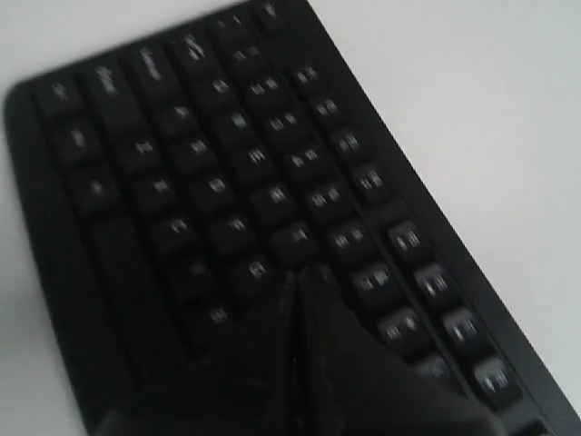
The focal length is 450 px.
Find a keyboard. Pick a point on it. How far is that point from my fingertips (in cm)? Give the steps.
Where the fingertips would meet: pixel (295, 325), depth ≈ 12.0 cm
Keyboard: pixel (212, 154), depth ≈ 17.4 cm
Ahead = object depth - fingertip depth = 17.4 - 12.0 = 5.4 cm
Right of the fingertips ≈ -3.2 cm
Down from the fingertips ≈ -5.1 cm
Distance = √(ahead² + right² + down²) = √(5.4² + (-3.2)² + (-5.1)²) = 8.1 cm
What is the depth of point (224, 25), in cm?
19.7
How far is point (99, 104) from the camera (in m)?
0.180
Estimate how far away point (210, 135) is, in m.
0.179
